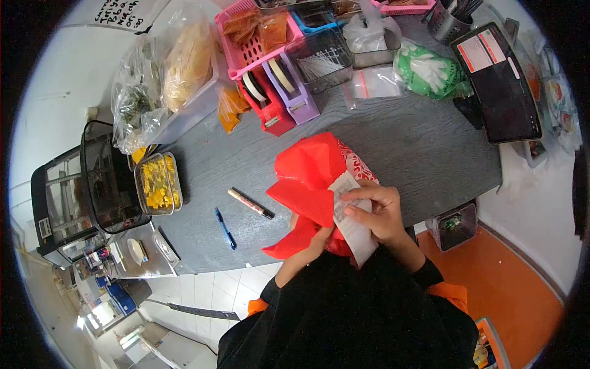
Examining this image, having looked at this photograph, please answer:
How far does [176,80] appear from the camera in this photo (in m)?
0.279

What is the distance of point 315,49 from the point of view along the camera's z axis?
14.06 inches

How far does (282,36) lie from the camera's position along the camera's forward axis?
335mm

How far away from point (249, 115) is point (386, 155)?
34.9 cm

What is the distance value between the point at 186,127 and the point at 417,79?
25.54 inches

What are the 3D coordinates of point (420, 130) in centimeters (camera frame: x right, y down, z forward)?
(27.1, -13.7, 34.1)

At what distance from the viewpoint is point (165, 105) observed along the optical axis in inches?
12.34

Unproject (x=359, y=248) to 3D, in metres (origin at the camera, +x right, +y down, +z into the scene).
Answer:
(0.081, 0.075, 0.236)

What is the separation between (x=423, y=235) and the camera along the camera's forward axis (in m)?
1.033

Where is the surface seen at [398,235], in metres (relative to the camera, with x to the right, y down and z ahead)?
(0.132, 0.057, 0.219)

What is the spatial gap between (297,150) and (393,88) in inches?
10.59

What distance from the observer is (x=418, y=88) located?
1.026 feet

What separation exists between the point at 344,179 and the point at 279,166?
14.0cm

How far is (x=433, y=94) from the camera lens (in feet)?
1.014

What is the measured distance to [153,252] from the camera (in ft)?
2.403

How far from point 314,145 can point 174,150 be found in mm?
542

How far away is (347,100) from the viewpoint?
1.217 feet
